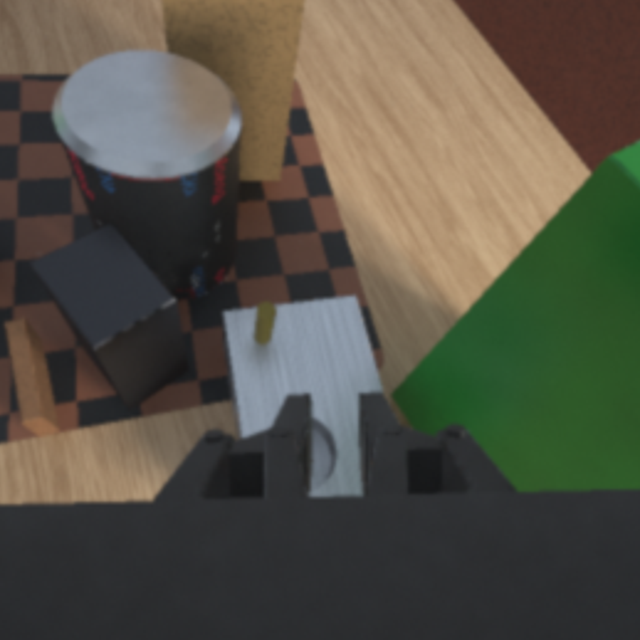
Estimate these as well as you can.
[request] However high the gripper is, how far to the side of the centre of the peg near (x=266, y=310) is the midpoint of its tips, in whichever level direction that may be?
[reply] roughly 3 inches
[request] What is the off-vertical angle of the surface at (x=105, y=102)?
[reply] roughly 90°
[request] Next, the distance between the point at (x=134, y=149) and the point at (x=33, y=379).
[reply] roughly 5 inches
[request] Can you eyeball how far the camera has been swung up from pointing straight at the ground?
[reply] roughly 28°
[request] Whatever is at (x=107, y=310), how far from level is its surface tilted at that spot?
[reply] roughly 0°
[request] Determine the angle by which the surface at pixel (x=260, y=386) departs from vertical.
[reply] roughly 90°
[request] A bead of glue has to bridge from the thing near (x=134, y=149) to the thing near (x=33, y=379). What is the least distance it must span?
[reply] roughly 2 inches
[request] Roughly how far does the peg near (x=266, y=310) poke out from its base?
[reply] roughly 1 inch
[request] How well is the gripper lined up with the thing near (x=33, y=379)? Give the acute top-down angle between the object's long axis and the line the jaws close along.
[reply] roughly 67°
